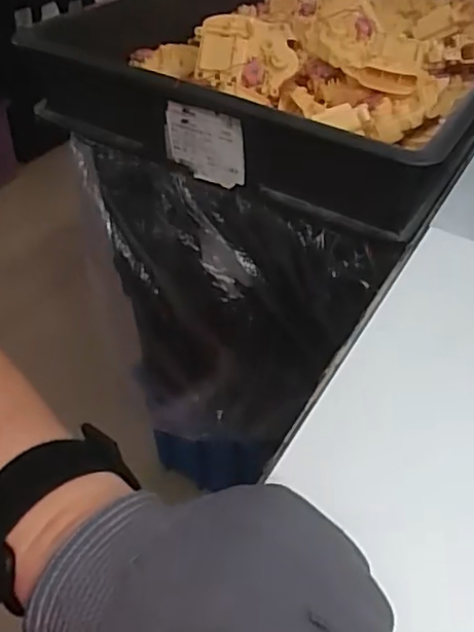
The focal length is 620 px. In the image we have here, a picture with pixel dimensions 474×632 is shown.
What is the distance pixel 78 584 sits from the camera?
215 mm

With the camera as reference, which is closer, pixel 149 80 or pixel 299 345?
pixel 149 80

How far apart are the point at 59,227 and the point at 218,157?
1048 mm

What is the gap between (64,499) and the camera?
0.807 feet

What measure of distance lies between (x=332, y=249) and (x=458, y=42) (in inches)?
11.26

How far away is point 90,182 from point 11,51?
0.975 meters

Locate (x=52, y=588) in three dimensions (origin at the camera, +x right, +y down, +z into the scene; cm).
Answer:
(-5.8, 8.6, 22.1)

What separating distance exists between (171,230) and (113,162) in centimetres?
8.8

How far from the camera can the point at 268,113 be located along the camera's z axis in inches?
17.44

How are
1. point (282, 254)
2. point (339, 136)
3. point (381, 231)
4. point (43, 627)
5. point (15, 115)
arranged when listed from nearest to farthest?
1. point (43, 627)
2. point (339, 136)
3. point (381, 231)
4. point (282, 254)
5. point (15, 115)

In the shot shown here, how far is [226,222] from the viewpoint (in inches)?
21.51

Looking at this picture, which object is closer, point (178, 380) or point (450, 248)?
point (450, 248)

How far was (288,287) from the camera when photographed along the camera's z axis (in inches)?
21.50

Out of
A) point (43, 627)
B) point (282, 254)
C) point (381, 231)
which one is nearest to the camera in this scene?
point (43, 627)

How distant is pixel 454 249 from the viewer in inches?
15.05

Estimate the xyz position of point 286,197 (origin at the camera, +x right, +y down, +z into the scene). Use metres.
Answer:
(0.040, -0.097, 0.501)

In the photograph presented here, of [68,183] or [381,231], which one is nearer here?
[381,231]

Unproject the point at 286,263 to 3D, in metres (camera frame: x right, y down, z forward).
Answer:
(0.043, -0.046, 0.534)

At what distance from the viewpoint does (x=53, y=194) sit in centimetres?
158.6

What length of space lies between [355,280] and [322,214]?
59mm

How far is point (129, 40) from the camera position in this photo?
642mm

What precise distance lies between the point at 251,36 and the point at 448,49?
210 mm

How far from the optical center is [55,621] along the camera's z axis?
8.55 inches
